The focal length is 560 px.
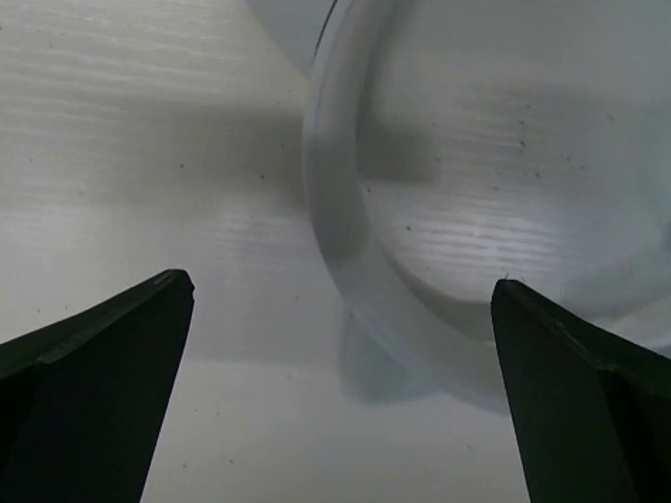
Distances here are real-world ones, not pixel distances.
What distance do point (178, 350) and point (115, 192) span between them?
57mm

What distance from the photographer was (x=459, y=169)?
17.8 cm

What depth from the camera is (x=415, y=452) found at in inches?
9.17

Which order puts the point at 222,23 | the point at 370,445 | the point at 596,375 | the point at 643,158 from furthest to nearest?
the point at 370,445, the point at 643,158, the point at 222,23, the point at 596,375

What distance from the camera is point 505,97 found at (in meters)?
0.17

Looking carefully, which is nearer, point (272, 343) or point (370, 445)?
point (272, 343)

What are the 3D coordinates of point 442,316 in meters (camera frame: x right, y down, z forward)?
(0.039, 0.023, 0.203)

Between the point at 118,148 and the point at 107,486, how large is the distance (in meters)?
0.10

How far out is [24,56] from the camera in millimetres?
153

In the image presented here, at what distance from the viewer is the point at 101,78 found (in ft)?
0.52

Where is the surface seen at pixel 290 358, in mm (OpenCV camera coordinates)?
(-16, 39, 206)

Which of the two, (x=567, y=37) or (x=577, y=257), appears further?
(x=577, y=257)

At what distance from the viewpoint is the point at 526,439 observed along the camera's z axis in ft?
0.39

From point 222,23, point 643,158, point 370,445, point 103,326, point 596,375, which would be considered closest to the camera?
point 596,375

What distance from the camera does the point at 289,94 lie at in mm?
163

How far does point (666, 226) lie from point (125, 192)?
0.18 meters

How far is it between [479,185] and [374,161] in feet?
0.12

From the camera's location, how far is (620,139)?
6.99 inches

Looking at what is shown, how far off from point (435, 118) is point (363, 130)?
23 mm

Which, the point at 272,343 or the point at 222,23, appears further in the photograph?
the point at 272,343

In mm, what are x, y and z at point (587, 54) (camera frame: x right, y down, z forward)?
(77, -60, 164)

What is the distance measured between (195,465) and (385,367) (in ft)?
0.28

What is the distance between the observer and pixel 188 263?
0.19 meters
